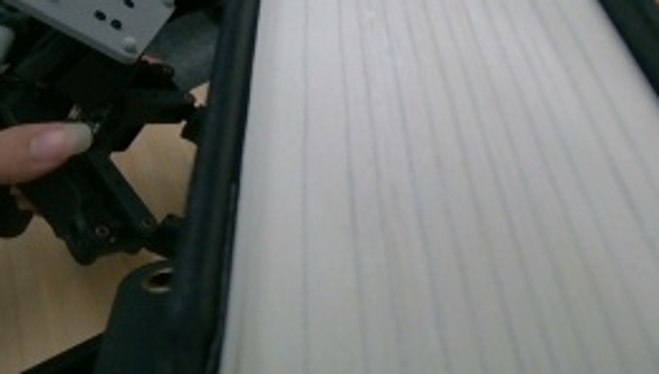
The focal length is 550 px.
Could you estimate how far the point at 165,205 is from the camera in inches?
14.84

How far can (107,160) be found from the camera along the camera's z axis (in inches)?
10.54

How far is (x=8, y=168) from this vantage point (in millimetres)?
239

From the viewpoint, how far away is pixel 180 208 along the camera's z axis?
0.372 m

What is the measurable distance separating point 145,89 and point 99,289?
0.122 metres

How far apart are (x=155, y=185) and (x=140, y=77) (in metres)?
0.095

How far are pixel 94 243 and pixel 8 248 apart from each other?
0.166 m

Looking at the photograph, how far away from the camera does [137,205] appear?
0.265 metres

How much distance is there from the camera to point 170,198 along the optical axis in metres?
0.380

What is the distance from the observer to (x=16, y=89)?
0.824 feet

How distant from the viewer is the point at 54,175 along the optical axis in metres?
0.252

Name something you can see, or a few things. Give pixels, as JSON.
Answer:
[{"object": "cream page block", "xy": [440, 175]}]

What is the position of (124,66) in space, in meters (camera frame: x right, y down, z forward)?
(-0.094, -0.056, 0.255)

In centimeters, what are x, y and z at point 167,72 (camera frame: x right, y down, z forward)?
(-9.7, -7.0, 33.6)
